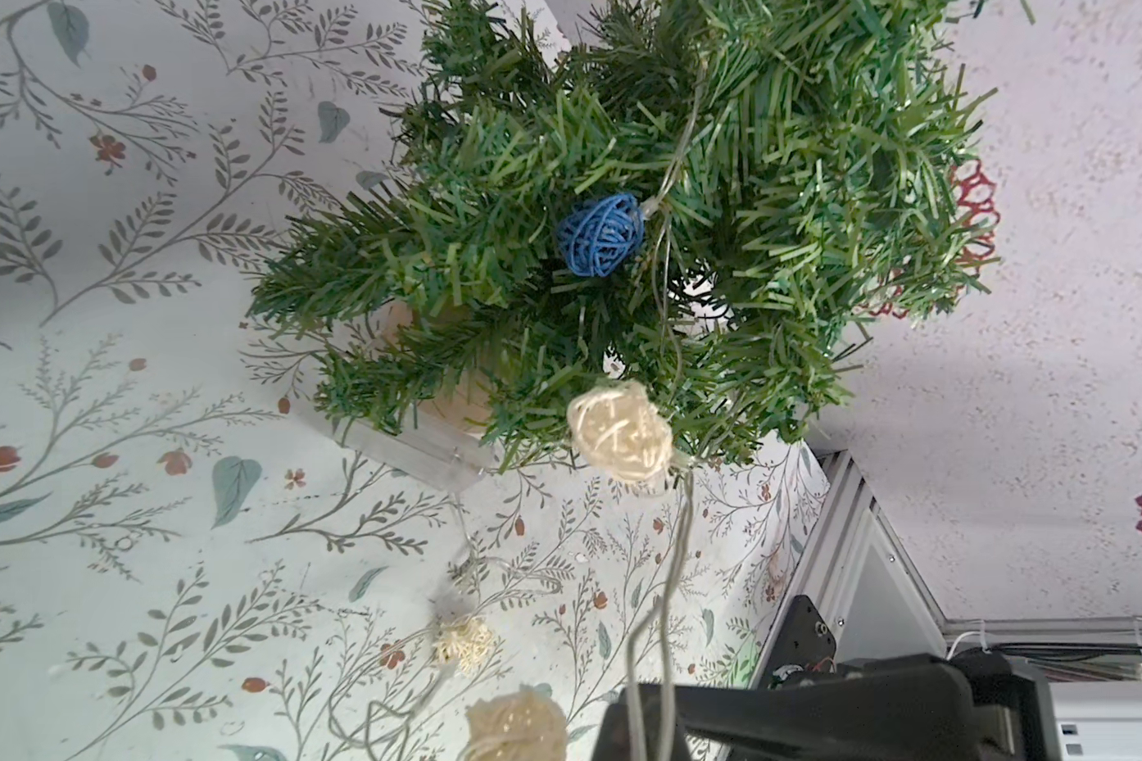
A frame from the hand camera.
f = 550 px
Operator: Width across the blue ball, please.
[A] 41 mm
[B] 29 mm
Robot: [B]
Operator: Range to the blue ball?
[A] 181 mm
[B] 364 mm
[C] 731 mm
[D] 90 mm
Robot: [A]
